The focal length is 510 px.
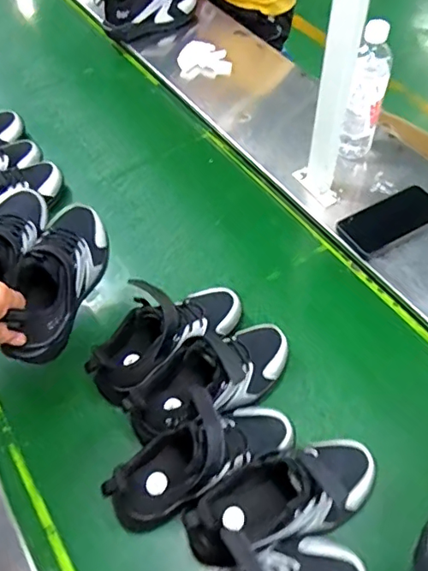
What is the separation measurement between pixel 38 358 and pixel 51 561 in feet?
0.752

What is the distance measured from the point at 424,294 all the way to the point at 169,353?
0.377 meters

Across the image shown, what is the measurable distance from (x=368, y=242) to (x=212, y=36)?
766 millimetres

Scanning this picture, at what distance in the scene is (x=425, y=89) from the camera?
2.245 meters

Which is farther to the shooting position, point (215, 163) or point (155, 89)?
point (155, 89)

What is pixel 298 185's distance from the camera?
85.8 cm

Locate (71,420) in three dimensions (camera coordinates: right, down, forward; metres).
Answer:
(-0.193, 0.183, 0.692)

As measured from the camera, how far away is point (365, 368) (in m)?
0.716

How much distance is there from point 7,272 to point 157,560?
1.229 ft

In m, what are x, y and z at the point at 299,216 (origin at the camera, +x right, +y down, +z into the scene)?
(0.139, -0.114, 0.839)

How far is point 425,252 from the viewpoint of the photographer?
2.497ft

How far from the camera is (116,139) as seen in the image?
1.011m

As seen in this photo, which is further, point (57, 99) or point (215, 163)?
point (57, 99)

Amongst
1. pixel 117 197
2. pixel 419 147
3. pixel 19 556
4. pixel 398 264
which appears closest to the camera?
pixel 19 556

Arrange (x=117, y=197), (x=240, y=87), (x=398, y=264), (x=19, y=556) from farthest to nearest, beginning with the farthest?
(x=240, y=87)
(x=117, y=197)
(x=398, y=264)
(x=19, y=556)

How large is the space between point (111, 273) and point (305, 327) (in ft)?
1.017

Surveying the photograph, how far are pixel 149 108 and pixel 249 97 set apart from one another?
482mm

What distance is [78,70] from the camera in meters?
1.134

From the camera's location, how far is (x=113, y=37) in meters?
1.113

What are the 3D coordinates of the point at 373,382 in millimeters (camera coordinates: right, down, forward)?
(218, 132, 702)

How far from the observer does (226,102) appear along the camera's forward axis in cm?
141.6

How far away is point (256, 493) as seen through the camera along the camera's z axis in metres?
0.585

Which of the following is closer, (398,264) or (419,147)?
(398,264)
